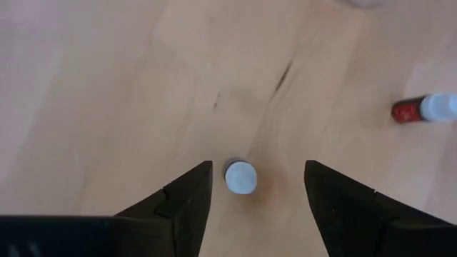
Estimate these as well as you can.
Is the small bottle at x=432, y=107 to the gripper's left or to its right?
right

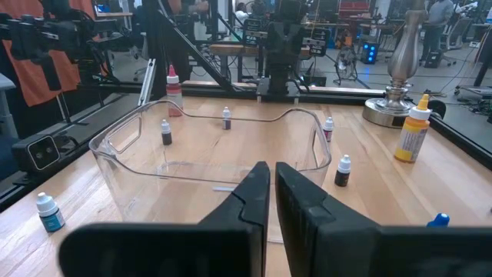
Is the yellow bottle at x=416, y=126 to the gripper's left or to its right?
right

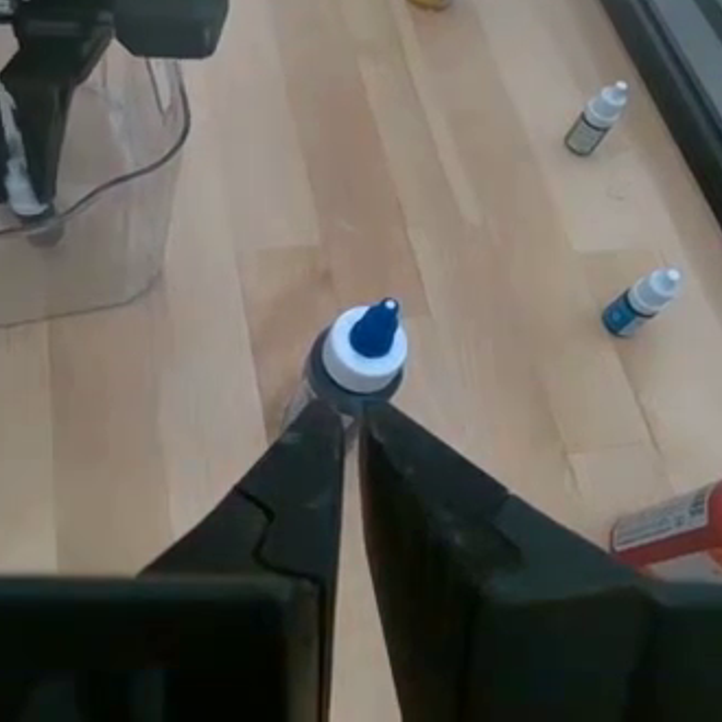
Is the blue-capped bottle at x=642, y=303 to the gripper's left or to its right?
right

